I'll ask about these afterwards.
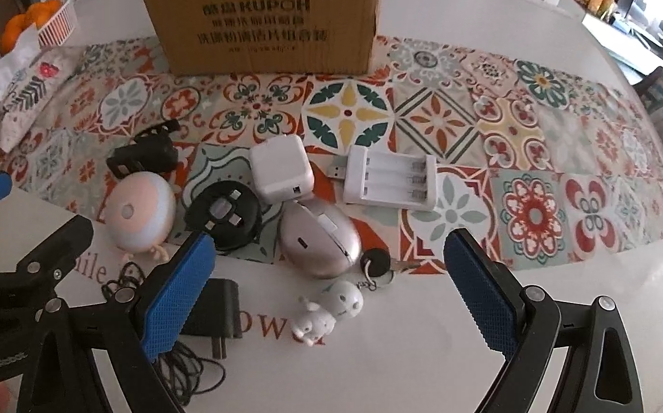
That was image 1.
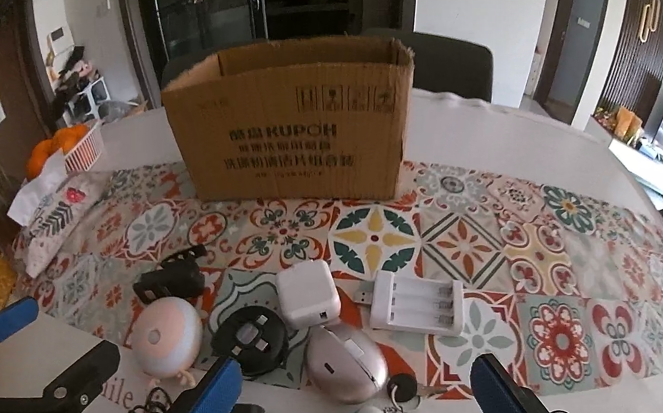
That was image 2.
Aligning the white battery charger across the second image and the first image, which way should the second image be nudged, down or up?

Up.

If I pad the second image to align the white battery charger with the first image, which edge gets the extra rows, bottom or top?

Bottom.

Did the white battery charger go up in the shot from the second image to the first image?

Yes.

